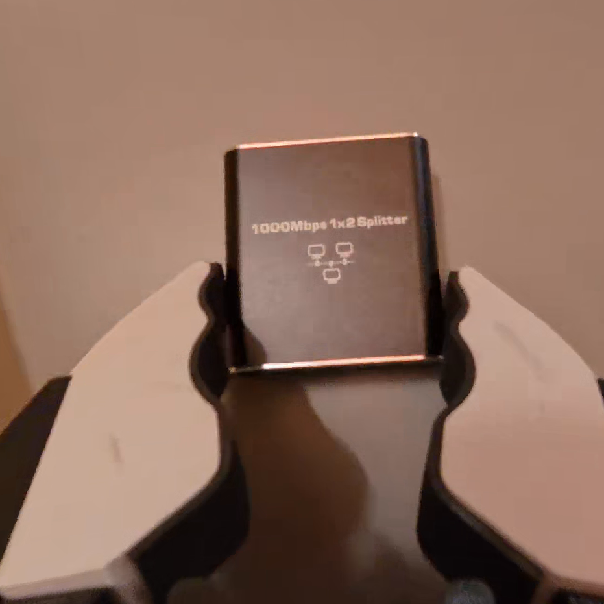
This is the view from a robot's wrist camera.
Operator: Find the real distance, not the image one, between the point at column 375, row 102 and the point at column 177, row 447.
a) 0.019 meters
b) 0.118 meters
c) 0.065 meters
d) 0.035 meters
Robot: b
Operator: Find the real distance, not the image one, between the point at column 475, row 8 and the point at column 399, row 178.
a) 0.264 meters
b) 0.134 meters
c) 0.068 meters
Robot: c
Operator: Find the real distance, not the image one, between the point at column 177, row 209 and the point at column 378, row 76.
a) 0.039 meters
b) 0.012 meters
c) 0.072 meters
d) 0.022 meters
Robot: c
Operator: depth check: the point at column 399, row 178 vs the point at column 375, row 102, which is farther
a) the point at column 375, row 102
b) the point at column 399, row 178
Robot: a
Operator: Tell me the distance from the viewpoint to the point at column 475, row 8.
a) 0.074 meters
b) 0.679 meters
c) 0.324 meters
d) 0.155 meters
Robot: d
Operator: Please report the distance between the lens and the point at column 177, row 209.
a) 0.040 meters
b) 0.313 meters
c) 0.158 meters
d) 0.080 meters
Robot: c
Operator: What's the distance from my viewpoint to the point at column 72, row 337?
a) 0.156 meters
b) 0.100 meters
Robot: a
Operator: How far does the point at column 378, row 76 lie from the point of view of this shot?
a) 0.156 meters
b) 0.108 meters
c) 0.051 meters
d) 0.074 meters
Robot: a
